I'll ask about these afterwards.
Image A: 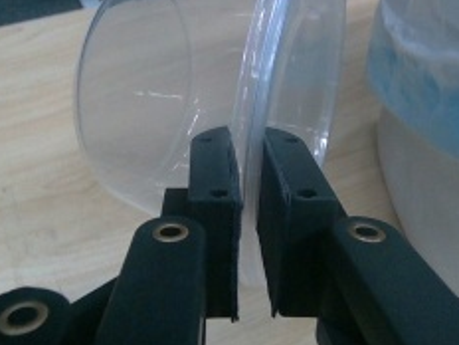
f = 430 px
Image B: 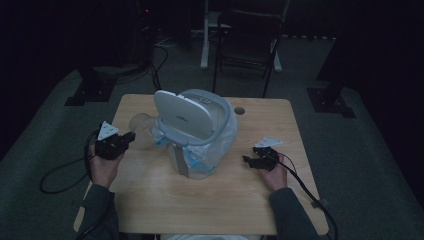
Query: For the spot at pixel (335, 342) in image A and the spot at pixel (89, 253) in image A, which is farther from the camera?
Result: spot at pixel (89, 253) in image A
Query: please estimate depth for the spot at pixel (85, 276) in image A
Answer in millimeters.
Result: 227
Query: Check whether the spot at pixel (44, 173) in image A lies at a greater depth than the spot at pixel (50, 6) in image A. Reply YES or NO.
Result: NO
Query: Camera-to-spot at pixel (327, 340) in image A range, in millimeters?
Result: 77
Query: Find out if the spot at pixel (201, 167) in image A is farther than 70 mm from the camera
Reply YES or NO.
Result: YES
